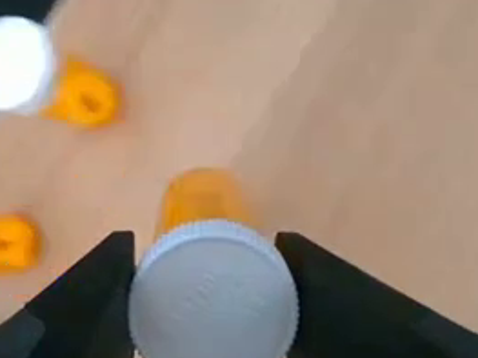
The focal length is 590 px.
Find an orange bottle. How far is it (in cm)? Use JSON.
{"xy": [202, 308], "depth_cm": 8.5}
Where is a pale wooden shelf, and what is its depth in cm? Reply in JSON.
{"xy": [446, 66], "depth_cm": 18.1}
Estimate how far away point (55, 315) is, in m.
0.073
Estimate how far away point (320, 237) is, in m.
0.188
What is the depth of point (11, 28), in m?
0.157
